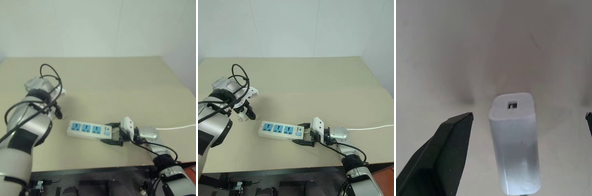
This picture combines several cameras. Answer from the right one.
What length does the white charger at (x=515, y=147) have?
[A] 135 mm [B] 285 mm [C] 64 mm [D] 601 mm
C
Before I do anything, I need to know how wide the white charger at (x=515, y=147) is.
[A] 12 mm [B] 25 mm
B
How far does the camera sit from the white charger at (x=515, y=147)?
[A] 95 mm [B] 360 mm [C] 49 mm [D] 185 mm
A
